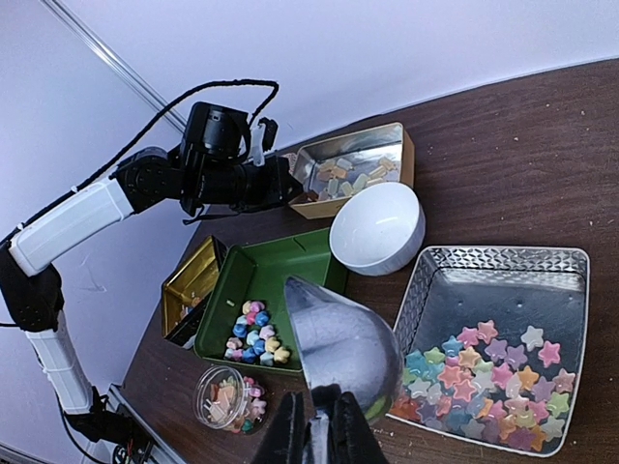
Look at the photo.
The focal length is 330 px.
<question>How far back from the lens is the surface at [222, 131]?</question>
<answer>Looks like 35.6 centimetres.</answer>
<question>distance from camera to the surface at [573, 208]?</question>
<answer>It's 28.1 centimetres away.</answer>
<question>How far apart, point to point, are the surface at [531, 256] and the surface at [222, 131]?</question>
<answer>That's roughly 35.2 centimetres.</answer>
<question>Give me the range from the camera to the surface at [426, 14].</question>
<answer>The camera is 44.7 centimetres from the surface at [426, 14].</answer>
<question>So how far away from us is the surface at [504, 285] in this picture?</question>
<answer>Close to 29.0 centimetres.</answer>
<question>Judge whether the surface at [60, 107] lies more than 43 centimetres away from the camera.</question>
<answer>Yes</answer>
